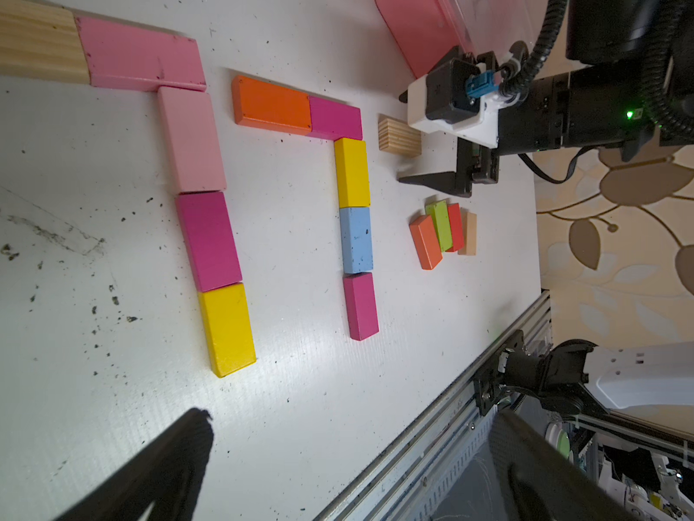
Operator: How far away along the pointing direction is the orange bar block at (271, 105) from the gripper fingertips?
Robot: 18.9 centimetres
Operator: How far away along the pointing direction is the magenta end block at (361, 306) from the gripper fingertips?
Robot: 17.6 centimetres
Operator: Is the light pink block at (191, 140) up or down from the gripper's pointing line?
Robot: up
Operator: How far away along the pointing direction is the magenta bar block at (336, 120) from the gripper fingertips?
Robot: 23.0 centimetres
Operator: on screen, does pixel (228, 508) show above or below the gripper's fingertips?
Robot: below
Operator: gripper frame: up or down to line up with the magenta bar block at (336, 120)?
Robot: up
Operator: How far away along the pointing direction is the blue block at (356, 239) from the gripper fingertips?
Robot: 19.8 centimetres
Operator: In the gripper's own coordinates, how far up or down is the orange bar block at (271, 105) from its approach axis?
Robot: 8.6 centimetres up
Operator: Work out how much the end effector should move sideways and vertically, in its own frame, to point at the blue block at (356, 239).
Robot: 0.5 centimetres right / 2.4 centimetres down
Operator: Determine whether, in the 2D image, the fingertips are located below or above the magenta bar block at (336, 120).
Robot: below
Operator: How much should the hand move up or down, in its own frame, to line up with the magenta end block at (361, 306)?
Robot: 8.2 centimetres down
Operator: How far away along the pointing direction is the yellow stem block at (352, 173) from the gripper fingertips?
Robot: 22.2 centimetres
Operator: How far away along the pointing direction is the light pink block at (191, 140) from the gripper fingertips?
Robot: 13.9 centimetres
